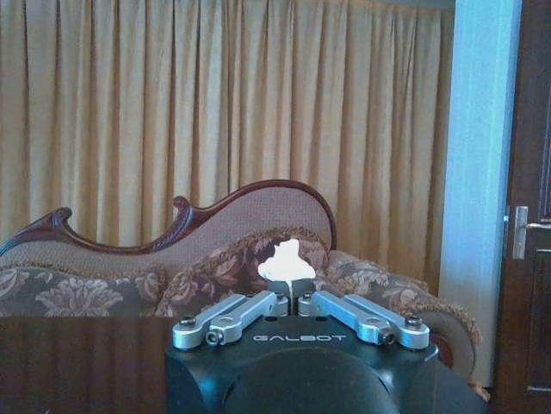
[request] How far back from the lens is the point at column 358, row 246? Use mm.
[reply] The camera is 2394mm from the point at column 358, row 246.
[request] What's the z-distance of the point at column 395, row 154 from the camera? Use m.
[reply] It's roughly 2.394m from the lens.
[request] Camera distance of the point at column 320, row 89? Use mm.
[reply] About 2320mm from the camera.
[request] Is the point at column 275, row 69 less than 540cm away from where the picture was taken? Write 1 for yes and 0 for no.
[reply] 1
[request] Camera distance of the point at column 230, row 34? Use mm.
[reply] Approximately 2195mm.
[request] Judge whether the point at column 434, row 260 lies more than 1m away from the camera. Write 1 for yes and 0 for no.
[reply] 1
